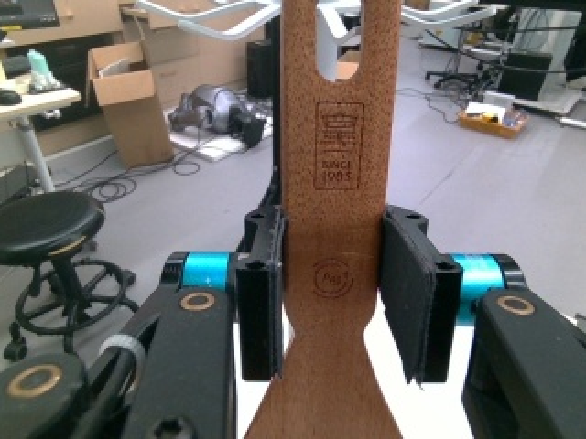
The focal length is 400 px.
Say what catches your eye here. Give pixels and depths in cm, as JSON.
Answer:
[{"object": "spatula", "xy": [332, 165], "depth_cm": 9.2}]

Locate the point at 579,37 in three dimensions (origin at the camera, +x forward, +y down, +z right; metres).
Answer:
(3.092, -1.431, 2.249)

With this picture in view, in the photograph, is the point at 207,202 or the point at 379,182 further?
the point at 207,202

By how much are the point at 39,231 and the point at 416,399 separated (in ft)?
3.282

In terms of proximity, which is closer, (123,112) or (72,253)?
(72,253)

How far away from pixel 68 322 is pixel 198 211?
2.705 feet

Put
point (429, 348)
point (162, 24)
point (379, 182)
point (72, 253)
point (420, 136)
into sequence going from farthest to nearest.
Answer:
point (420, 136), point (162, 24), point (72, 253), point (379, 182), point (429, 348)

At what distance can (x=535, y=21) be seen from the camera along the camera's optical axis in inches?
124.28

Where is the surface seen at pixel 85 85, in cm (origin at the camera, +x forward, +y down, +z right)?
(236.7, -80.7, -124.5)

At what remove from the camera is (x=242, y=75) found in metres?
3.222

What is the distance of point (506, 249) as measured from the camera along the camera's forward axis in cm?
168.1

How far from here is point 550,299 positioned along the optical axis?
1.451 m

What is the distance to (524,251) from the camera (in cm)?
166.9

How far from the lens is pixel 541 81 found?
3.018 metres

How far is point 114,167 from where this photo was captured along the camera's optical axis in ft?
7.333

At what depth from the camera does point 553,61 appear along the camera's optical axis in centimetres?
310.9

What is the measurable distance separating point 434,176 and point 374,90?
226.3 cm

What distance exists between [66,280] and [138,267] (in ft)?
1.249
